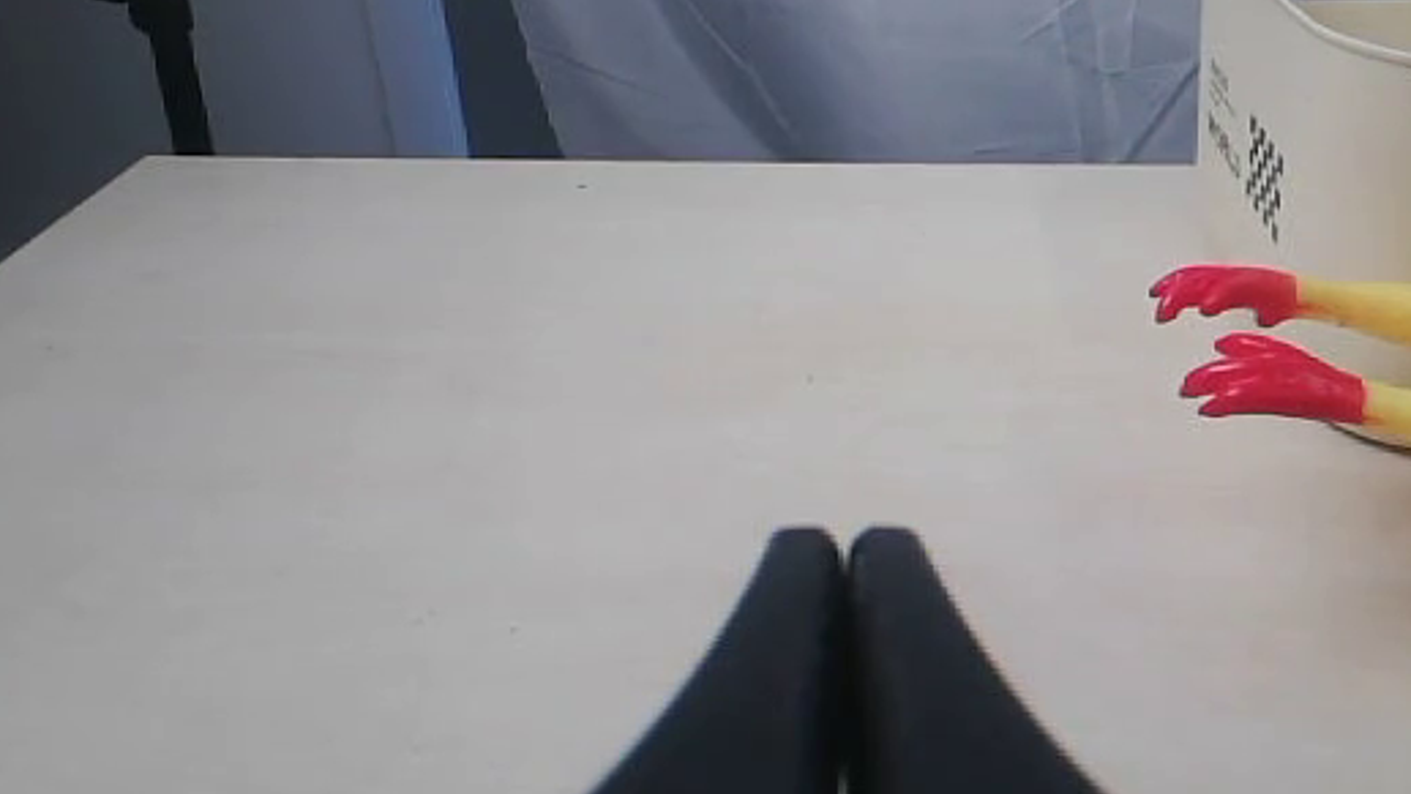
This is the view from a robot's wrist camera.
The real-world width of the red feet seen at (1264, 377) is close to 2.0 centimeters.
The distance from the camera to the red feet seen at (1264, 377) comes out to 35.3 centimeters.
